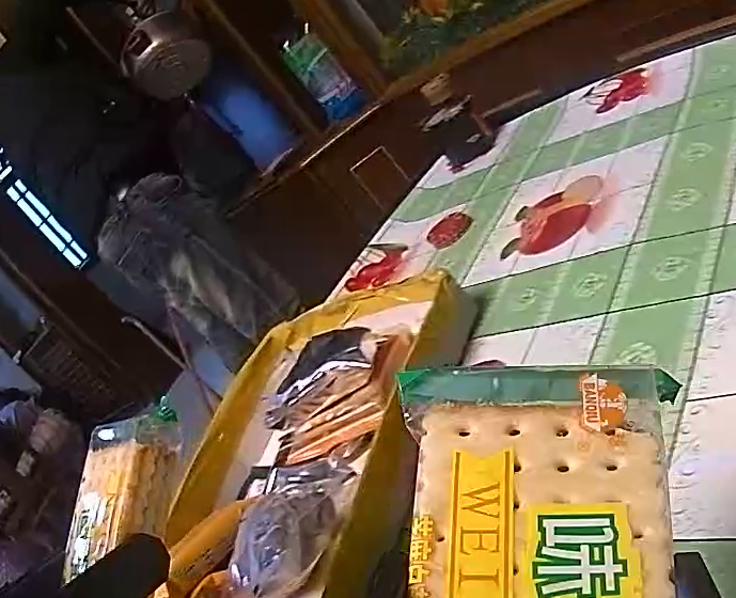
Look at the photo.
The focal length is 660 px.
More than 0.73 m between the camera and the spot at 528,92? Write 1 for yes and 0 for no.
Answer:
1
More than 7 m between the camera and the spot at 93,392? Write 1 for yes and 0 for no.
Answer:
0
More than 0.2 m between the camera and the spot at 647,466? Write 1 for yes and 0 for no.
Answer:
0
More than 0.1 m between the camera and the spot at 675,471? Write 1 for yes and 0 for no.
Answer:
1
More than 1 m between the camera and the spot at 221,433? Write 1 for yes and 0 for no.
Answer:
0
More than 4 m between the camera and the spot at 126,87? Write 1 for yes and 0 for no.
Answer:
0
